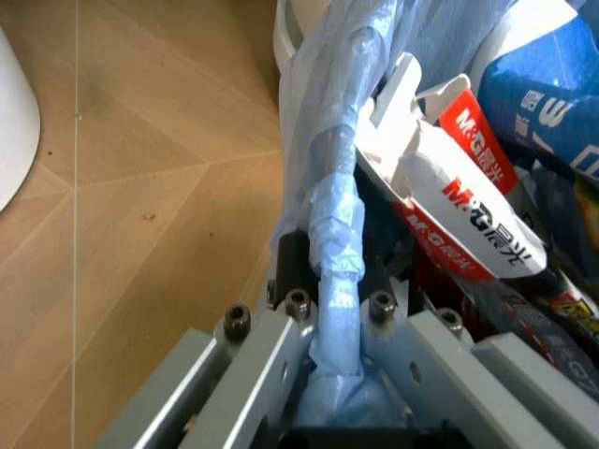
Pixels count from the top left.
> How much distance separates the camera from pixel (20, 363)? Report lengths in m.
Looks like 0.351 meters.
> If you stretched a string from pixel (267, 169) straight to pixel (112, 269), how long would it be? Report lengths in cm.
26.4 centimeters
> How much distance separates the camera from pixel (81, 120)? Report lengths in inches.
Its depth is about 19.6 inches.
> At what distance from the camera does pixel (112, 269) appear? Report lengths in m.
Pixel (112, 269) sits about 0.413 meters away.
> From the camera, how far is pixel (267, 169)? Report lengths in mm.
I'd say 535 millimeters.
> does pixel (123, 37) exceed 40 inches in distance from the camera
No
